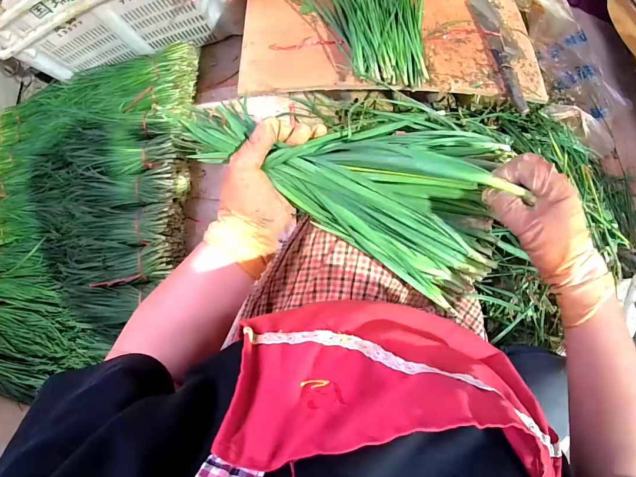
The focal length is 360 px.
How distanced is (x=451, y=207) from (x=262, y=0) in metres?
0.565

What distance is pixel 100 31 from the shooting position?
670 millimetres

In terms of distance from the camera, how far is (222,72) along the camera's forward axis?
866 mm

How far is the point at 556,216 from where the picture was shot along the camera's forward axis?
23.6 centimetres

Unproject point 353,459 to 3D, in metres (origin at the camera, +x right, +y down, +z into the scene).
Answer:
(0.021, 0.105, 0.150)

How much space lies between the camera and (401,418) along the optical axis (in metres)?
0.151

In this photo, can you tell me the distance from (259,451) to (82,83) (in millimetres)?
1073

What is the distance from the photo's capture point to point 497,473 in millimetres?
165

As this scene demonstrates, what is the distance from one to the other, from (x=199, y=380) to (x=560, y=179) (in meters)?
0.298

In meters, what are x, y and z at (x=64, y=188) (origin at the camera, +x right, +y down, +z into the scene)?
(-0.668, -0.146, 0.787)

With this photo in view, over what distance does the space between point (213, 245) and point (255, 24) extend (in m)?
0.509

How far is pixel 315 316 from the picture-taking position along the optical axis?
233 millimetres

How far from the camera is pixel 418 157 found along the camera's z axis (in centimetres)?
28.9

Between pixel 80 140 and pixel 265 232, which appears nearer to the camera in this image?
pixel 265 232

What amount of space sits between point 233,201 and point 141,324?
0.138m

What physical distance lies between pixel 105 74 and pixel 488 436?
1.104 metres

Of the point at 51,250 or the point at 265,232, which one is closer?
the point at 265,232

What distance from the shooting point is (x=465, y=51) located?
21.60 inches

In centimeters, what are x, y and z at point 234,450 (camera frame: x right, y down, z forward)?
(-3.4, 9.3, 13.7)

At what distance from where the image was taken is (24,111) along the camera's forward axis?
2.719 feet
